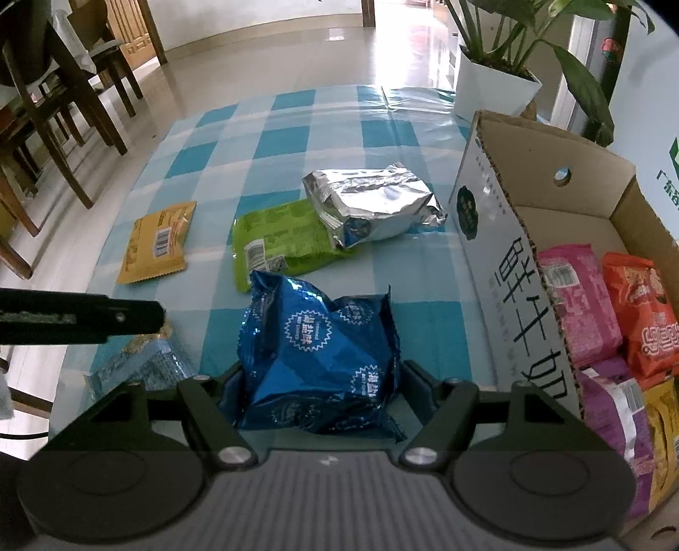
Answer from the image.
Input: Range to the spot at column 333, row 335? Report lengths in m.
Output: It's roughly 0.126 m from the lens.
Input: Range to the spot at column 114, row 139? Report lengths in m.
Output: It's roughly 0.914 m from the lens.
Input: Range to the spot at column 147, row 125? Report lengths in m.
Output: It's roughly 1.108 m from the lens.
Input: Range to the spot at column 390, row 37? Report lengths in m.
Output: It's roughly 1.543 m from the lens.
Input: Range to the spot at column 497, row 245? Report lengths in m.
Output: It's roughly 0.157 m from the lens.
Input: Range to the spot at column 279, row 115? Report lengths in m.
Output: It's roughly 0.342 m from the lens.
